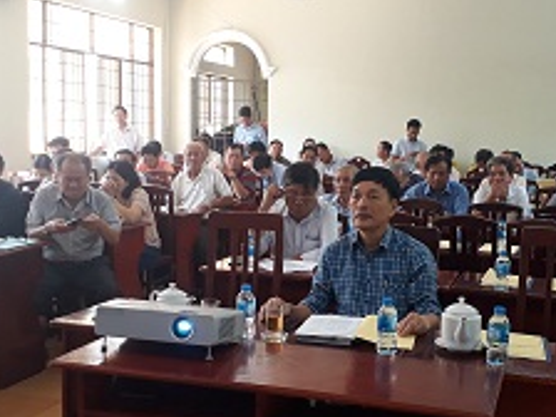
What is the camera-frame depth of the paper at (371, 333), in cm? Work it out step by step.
Opposite edges: (358, 325), (415, 343)
True size across the view: about 20.0 cm
Size in pixels = sqrt((415 - 358)^2 + (343 - 325)^2) = 60 px
Focal length: about 770 px
Distance = focal length * true size / size in pixels = 770 * 20.0 / 60 = 256.7 cm
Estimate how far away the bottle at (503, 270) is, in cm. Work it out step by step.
Opposite edges: (502, 251), (501, 288)
True size across the view: about 16.2 cm
Size in pixels = sqrt((502 - 501)^2 + (288 - 251)^2) = 37 px
Distance = focal length * true size / size in pixels = 770 * 16.2 / 37 = 337.1 cm
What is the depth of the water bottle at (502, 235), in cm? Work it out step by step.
Opposite edges: (501, 219), (501, 253)
True size across the view: about 19.8 cm
Size in pixels = 253 - 219 = 34 px
Distance = focal length * true size / size in pixels = 770 * 19.8 / 34 = 448.4 cm
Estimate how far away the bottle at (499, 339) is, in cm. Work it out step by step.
Opposite edges: (497, 305), (497, 366)
True size across the view: about 18.0 cm
Size in pixels = 366 - 305 = 61 px
Distance = focal length * true size / size in pixels = 770 * 18.0 / 61 = 227.2 cm
